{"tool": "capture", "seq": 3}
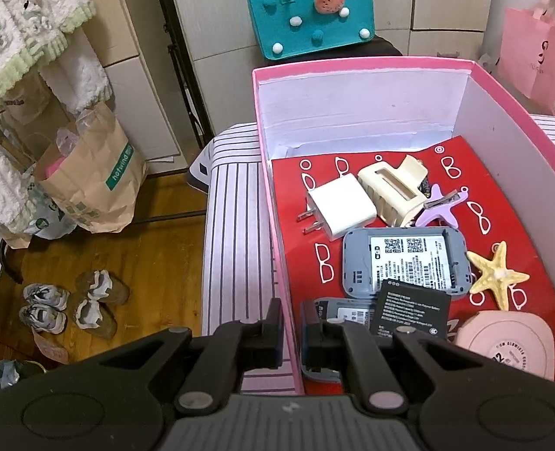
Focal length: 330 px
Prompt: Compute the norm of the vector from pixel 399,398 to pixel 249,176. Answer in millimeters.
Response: 273mm

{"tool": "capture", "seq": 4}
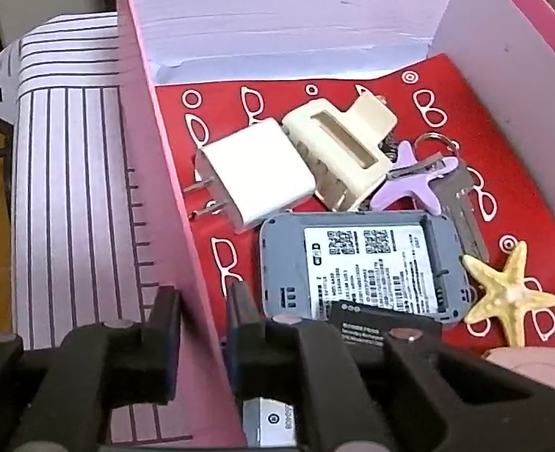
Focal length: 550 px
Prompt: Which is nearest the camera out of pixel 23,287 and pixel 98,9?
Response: Pixel 23,287

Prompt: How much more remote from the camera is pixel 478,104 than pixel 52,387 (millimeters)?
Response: 234mm

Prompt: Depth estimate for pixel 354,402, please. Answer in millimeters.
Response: 76mm

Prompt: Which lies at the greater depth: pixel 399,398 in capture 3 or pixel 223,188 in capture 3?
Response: Pixel 223,188 in capture 3

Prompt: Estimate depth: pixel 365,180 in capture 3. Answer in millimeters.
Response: 253mm

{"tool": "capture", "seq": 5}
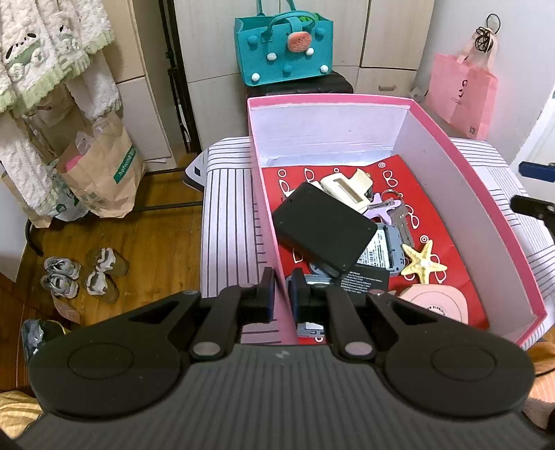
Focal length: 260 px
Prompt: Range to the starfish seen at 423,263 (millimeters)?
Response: 228mm

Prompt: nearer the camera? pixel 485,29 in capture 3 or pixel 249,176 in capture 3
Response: Pixel 249,176 in capture 3

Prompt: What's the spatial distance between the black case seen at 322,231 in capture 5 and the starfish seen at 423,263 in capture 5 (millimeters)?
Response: 111mm

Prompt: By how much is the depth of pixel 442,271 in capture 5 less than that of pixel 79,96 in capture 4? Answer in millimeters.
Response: 60mm

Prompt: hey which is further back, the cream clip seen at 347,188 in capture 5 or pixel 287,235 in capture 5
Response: The cream clip seen at 347,188 in capture 5

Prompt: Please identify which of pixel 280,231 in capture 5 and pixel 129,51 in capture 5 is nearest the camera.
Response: Pixel 280,231 in capture 5

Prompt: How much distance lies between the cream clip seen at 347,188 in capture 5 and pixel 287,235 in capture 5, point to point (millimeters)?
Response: 95mm

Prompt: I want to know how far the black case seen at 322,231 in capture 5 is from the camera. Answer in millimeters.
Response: 224mm

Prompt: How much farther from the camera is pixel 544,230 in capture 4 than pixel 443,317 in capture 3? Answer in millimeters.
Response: 80mm

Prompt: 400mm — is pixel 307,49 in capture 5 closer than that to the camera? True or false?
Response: False

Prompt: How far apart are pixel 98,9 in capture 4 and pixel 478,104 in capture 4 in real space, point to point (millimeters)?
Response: 911mm

